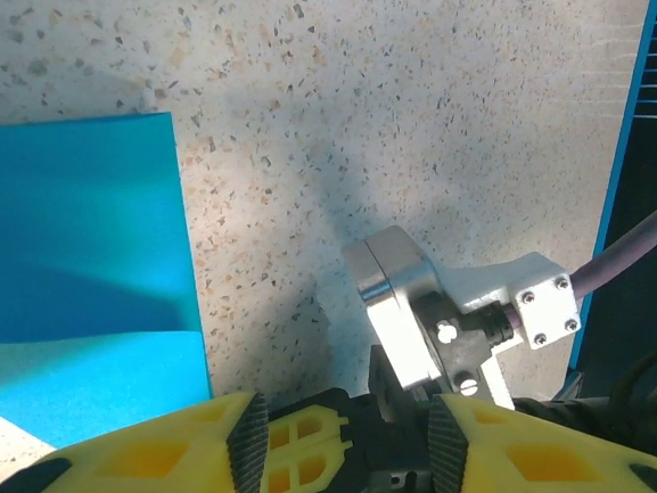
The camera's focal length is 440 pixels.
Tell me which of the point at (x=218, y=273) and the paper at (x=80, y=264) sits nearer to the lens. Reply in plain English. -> Comparing the point at (x=218, y=273) and the paper at (x=80, y=264), the smaller distance from the camera belongs to the paper at (x=80, y=264).
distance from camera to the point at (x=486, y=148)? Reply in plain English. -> Looking through the camera, the point at (x=486, y=148) is about 272 mm away.
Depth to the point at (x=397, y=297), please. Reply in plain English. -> In camera coordinates, the point at (x=397, y=297) has a depth of 124 mm.
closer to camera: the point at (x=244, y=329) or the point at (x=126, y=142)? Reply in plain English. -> Comparing the point at (x=244, y=329) and the point at (x=126, y=142), the smaller distance from the camera belongs to the point at (x=126, y=142).
